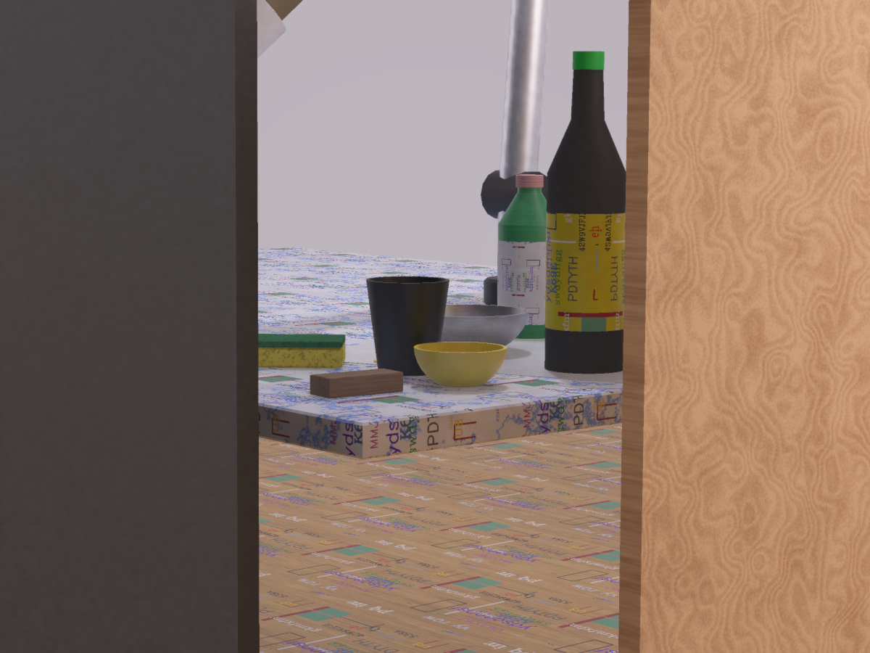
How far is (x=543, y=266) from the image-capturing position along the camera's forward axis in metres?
2.185

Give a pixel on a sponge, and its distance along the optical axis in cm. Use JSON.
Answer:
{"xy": [301, 350], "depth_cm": 193.5}

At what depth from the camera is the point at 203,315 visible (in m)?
1.538

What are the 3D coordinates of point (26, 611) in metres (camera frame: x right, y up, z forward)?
(-0.357, -0.249, 1.774)

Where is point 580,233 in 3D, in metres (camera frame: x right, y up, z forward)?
(0.136, 0.087, 1.894)

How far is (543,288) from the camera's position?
2188 mm

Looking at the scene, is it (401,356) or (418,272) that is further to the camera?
(418,272)

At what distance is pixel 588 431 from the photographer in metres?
5.645

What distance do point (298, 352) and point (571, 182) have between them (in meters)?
0.306

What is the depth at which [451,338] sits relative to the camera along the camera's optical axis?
6.633ft

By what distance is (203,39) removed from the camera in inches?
59.60

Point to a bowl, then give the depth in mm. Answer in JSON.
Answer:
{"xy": [460, 362], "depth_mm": 1790}

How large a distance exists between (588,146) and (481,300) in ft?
2.434

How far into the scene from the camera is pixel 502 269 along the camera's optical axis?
7.212 feet

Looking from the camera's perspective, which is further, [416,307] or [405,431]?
[416,307]

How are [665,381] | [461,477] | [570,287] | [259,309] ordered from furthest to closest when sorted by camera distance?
[461,477] > [259,309] > [570,287] > [665,381]

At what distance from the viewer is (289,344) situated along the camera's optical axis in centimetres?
193.5

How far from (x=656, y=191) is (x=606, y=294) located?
0.555 m

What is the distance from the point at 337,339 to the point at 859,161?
626 mm
